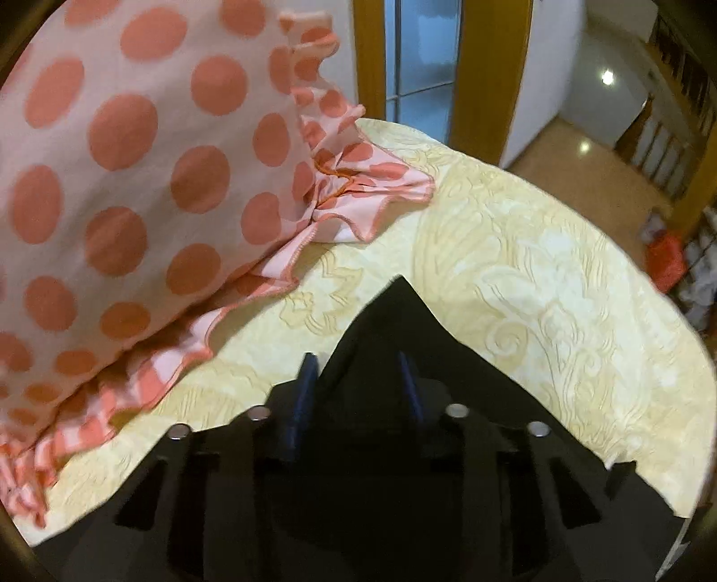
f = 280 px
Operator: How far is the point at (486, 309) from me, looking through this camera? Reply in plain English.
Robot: About 12.3 cm from the camera.
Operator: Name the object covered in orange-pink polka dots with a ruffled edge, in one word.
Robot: Pillow
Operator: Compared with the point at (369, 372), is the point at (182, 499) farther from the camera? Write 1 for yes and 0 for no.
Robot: 0
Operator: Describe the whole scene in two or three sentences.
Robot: A polka-dot pillow with a ruffled edge lies on a pale yellow, floral-patterned surface, next to a piece of black fabric. The dark gripper reaches in from the bottom of the view. In the background there are a wooden door frame, a brown floor and a railing.
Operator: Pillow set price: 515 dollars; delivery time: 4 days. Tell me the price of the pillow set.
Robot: 515 dollars
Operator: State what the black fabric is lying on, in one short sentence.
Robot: The black fabric is lying on the pale yellow floral-patterned cover.
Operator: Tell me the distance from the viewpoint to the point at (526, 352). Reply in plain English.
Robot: I'd say 11.1 cm.
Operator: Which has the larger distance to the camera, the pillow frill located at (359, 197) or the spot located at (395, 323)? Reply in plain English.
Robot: The pillow frill is further.
